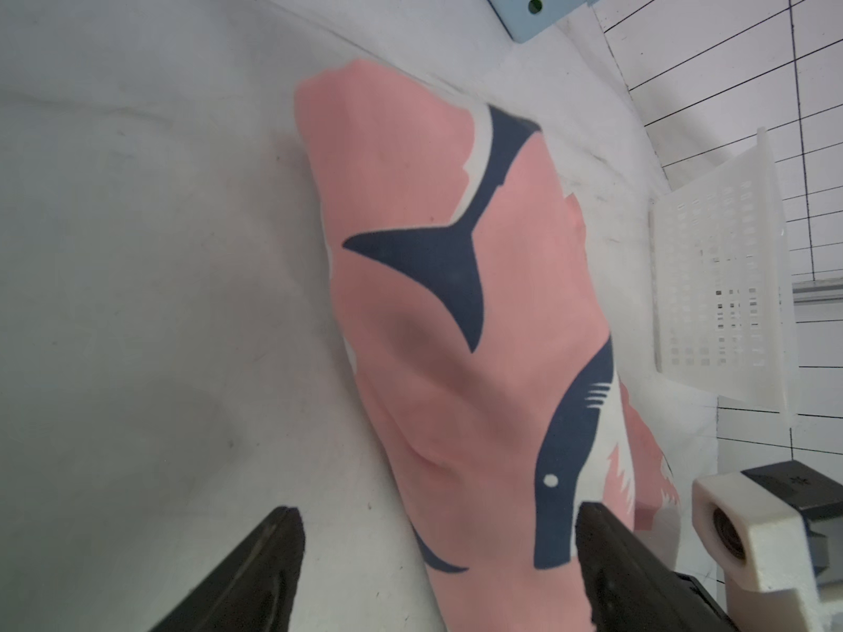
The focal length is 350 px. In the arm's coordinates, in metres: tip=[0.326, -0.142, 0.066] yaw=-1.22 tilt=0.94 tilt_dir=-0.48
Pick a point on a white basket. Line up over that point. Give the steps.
White basket: pixel (726, 345)
Where the gripper would land: (323, 473)
Offset right in the image ≈ 0.391 m
Offset up in the image ≈ 0.048 m
Image right, in the arm's axes = (cos(yaw), sin(yaw)) = (cos(-1.22), sin(-1.22)) = (0.344, -0.939)
Image up, in the arm's axes = (-sin(yaw), cos(yaw)) = (0.939, 0.344)
Move = offset right × image right + offset up × image up = 0.391 × (0.344, -0.939) + 0.048 × (0.939, 0.344) = (0.180, -0.351) m
Target = tip + move = (0.326, -0.142) + (0.180, -0.351) = (0.506, -0.493) m
Length of the move = √(0.180² + (-0.351)²) = 0.394 m
Lined up already (within 0.02 m)? 0.394 ≥ 0.02, so no
